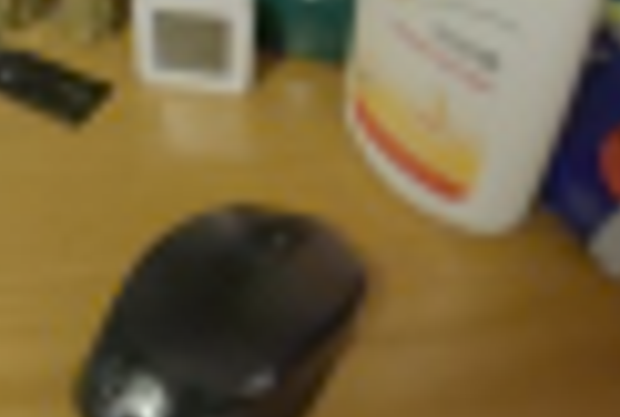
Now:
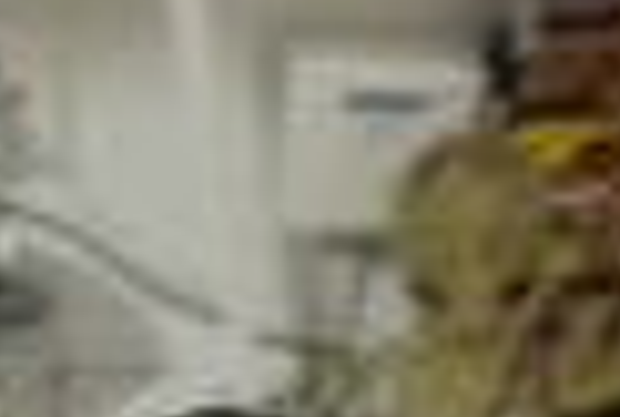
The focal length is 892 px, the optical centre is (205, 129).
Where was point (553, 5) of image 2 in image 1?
out of view
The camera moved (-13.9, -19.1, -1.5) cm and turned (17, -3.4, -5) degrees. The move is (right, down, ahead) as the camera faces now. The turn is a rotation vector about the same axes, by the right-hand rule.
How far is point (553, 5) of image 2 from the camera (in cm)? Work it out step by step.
Same point in image 1: out of view, so can't triangulate
Depth ≈ 35.5 cm
